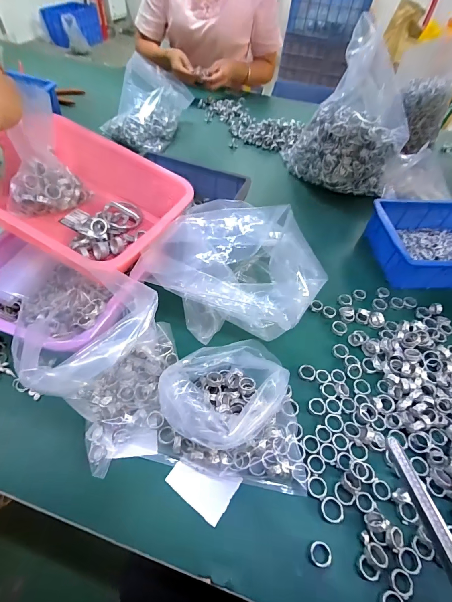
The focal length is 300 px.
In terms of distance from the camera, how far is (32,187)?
1.457 feet

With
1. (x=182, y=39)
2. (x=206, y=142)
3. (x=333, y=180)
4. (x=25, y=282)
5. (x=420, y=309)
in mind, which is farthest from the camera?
(x=182, y=39)

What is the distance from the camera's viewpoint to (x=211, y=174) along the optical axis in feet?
2.07

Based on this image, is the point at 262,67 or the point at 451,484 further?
the point at 262,67

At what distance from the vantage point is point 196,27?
906 mm

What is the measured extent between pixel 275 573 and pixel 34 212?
560 millimetres

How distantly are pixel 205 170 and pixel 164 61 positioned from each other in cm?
54.8

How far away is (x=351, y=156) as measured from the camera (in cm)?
63.6

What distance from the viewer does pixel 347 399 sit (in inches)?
15.92

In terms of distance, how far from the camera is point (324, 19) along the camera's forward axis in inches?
78.05

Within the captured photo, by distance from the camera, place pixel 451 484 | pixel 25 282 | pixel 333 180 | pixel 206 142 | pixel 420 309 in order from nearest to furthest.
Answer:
pixel 451 484 → pixel 25 282 → pixel 420 309 → pixel 333 180 → pixel 206 142

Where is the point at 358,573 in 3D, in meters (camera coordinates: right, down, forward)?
(0.131, 0.271, 0.293)

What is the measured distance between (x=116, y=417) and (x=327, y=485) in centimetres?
25.6

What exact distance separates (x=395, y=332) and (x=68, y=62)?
4.448 ft

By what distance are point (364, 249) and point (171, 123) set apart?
589 millimetres

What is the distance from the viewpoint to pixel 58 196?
452 millimetres

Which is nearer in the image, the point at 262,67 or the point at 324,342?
the point at 324,342

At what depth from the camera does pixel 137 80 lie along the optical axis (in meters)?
0.75

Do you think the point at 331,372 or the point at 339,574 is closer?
the point at 339,574

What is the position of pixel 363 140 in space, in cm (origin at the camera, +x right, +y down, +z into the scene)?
(26.9, -31.2, 61.3)

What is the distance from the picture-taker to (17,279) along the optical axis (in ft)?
1.45

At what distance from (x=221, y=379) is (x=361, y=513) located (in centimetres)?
20.8

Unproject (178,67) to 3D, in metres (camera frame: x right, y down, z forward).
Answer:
(-0.137, -0.660, 0.885)
